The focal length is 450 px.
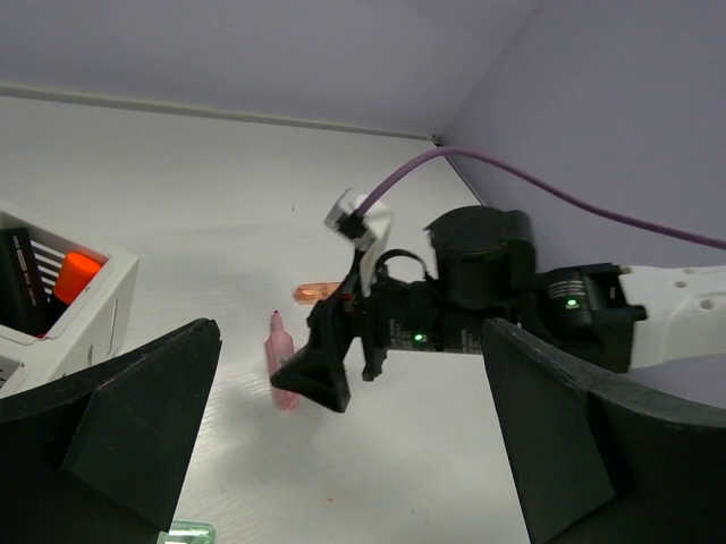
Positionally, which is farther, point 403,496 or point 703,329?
point 403,496

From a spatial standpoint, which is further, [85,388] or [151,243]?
[151,243]

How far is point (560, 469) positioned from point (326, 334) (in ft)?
0.815

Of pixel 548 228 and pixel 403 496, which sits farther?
pixel 548 228

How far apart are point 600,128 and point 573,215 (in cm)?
16.0

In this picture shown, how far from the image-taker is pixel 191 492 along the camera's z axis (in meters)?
0.359

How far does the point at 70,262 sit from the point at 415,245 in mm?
508

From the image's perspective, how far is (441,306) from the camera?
1.117 feet

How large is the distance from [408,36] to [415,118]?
0.206 metres

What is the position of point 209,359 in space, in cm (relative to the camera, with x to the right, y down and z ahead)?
(-5.0, 2.6, 14.2)

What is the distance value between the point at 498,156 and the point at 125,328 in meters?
0.808

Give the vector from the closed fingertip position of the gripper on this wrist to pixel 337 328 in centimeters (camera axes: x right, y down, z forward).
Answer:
(-1.6, 2.1, 18.7)

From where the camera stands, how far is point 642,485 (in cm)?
6.5

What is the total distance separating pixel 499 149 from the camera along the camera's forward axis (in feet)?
3.085

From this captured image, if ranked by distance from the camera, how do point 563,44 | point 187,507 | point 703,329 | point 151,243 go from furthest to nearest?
point 563,44 > point 151,243 > point 187,507 > point 703,329

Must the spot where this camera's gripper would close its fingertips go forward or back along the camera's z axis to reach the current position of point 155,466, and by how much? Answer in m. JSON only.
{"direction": "back", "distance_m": 0.042}

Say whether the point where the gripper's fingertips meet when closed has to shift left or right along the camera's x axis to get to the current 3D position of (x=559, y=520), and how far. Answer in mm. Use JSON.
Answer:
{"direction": "right", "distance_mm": 47}

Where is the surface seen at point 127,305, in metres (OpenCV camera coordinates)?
(-0.188, 0.021, 0.347)

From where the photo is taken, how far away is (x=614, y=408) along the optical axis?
73mm

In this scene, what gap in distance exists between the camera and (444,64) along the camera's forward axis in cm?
86.6

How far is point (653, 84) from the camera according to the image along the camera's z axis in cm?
71.4

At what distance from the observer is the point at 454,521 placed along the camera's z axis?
458 millimetres

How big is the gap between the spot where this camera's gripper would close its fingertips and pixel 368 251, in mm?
195

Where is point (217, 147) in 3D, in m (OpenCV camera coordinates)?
(-0.212, -0.185, 0.628)

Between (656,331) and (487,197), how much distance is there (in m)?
0.722

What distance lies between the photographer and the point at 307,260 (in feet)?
1.903

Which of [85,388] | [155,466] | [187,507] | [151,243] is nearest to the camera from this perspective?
[85,388]
